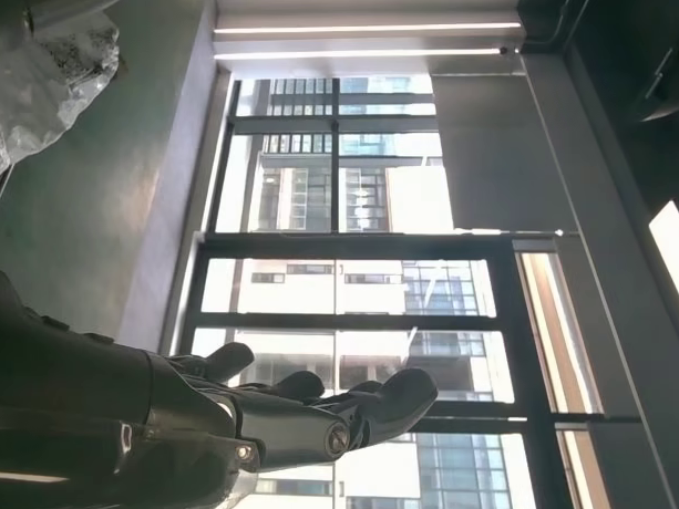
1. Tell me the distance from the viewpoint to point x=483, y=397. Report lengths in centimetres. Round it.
289 cm.
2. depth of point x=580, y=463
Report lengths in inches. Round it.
105 in.
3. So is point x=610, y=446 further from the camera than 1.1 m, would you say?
Yes.
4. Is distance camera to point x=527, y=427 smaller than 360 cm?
Yes.
